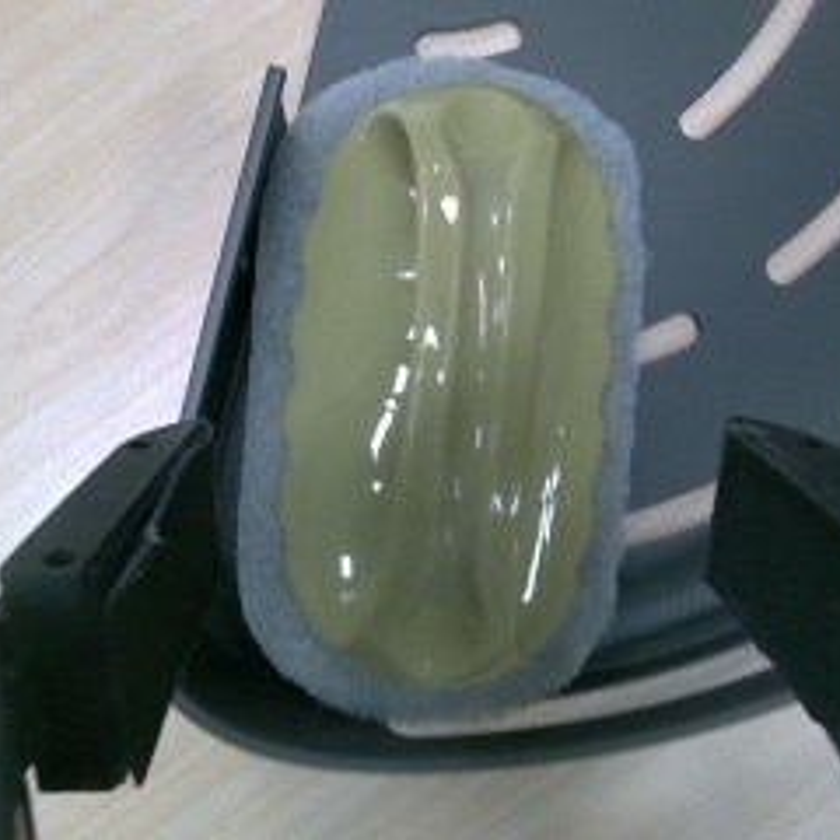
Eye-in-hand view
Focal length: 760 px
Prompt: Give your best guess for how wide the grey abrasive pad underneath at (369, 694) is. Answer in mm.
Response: Just about 77 mm.

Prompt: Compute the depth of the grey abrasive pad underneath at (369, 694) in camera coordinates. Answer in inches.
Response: Close to 6.0 in.

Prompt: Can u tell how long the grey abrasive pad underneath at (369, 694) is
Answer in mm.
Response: Maybe 132 mm.

